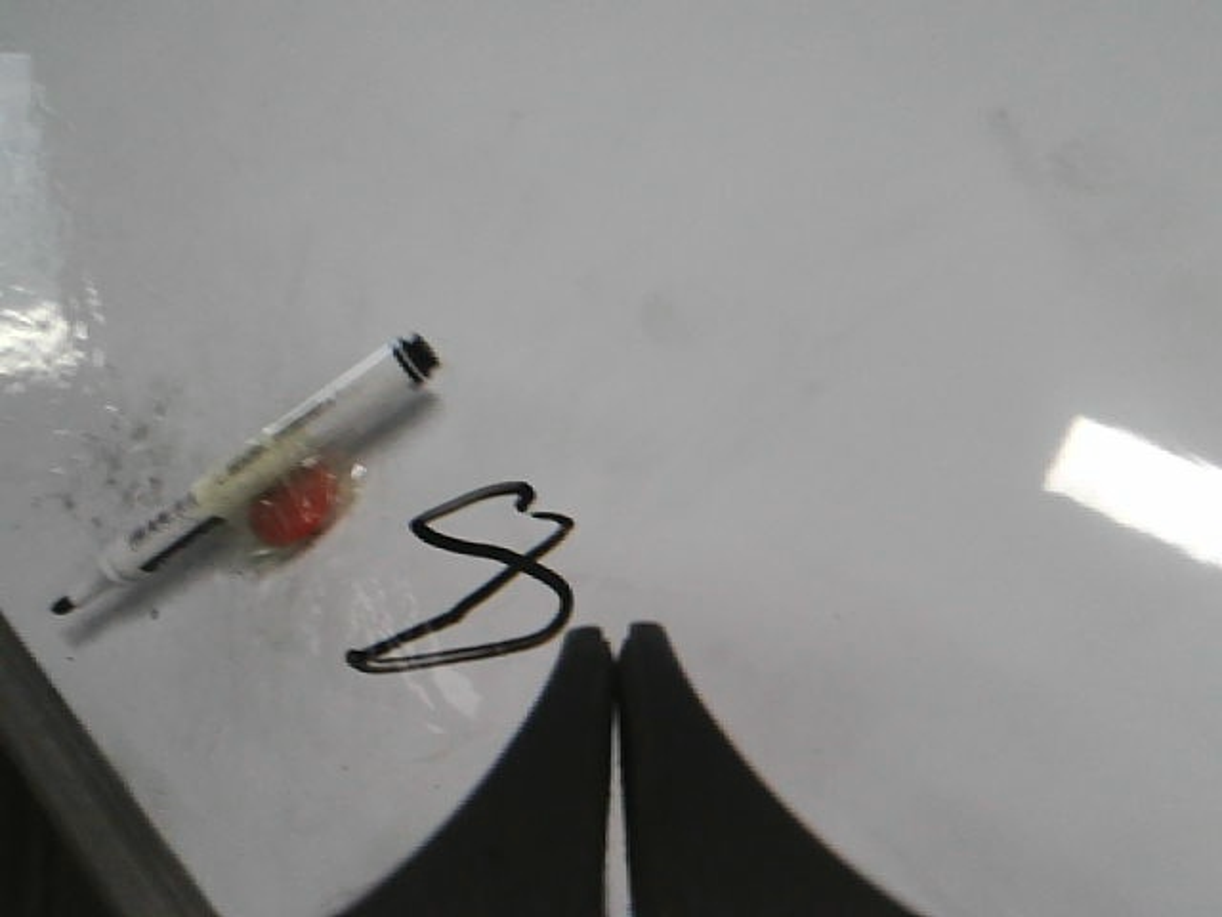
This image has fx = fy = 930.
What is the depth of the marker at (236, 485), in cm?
29.5
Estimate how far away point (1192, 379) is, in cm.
22.9
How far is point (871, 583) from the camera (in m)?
0.231
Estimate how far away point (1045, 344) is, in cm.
24.3
